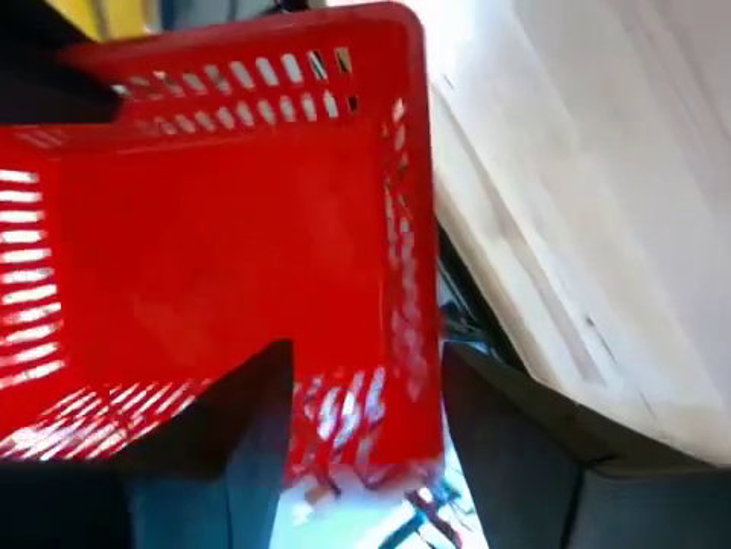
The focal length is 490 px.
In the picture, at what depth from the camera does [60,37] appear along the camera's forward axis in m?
0.120

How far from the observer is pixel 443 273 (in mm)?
466

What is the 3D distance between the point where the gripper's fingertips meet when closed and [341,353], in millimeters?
84

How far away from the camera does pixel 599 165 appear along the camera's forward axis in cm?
28.4

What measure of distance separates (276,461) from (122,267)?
147 mm

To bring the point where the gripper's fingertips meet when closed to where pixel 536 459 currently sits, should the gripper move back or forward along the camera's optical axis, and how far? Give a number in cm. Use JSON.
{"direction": "back", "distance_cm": 4.0}

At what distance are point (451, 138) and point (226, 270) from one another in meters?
0.237

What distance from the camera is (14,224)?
18.3 cm

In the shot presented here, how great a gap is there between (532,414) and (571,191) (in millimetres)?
269

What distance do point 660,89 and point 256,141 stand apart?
0.605 feet

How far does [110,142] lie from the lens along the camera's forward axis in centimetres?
18.1

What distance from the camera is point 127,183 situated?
0.193 meters

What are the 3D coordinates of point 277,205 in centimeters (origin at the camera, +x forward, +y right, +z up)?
(19.0, -3.4, 2.7)

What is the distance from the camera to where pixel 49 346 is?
194mm

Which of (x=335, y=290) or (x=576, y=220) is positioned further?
(x=576, y=220)

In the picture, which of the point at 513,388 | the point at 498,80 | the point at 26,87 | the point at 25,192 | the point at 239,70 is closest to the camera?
the point at 513,388

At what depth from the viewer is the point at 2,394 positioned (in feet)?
0.569

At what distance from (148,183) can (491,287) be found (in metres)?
0.332

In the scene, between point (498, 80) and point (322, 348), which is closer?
point (322, 348)

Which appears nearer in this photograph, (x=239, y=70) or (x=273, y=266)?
(x=239, y=70)

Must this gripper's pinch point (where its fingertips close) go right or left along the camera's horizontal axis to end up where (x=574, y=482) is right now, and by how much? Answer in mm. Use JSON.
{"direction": "right", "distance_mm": 23}

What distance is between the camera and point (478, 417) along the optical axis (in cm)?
8.8

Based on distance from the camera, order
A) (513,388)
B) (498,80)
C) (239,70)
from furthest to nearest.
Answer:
(498,80) → (239,70) → (513,388)

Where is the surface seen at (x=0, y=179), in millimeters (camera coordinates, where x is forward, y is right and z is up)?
(178, -139, 36)

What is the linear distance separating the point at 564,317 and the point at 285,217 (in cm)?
27.9

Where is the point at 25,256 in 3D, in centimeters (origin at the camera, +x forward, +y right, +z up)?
(18.7, -13.6, 0.7)

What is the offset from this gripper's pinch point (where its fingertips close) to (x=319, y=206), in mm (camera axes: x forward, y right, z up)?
(79, -21, 46)
